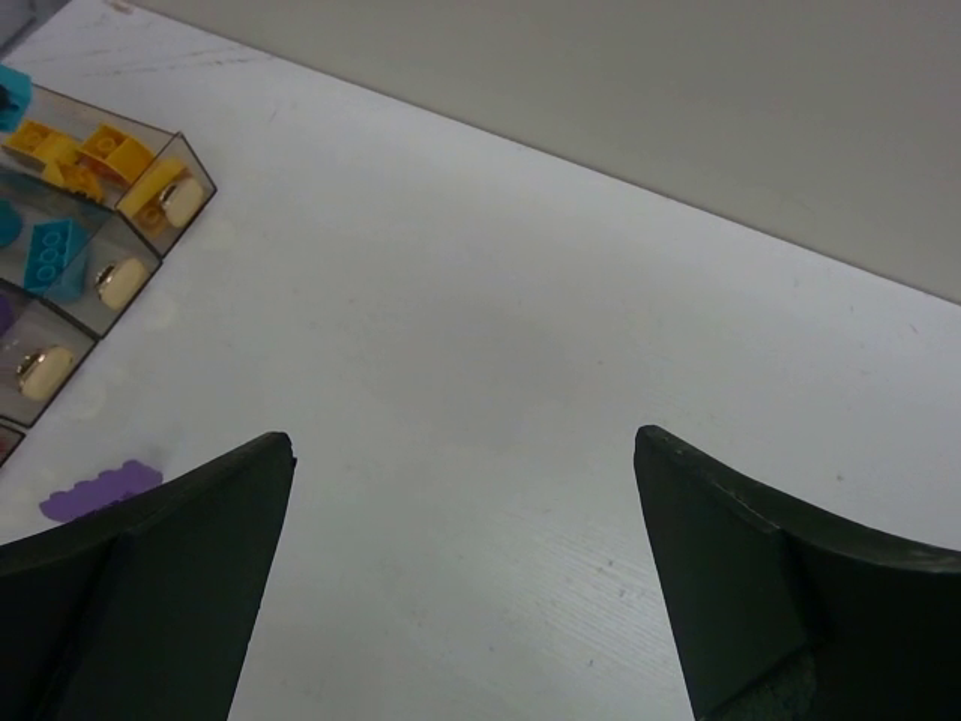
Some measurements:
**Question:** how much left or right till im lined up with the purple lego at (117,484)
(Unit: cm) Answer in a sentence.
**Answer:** To be in line with the purple lego at (117,484), the fingertips should slide 22.5 centimeters left.

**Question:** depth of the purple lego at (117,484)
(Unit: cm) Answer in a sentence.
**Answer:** In camera coordinates, the purple lego at (117,484) has a depth of 37.1 centimeters.

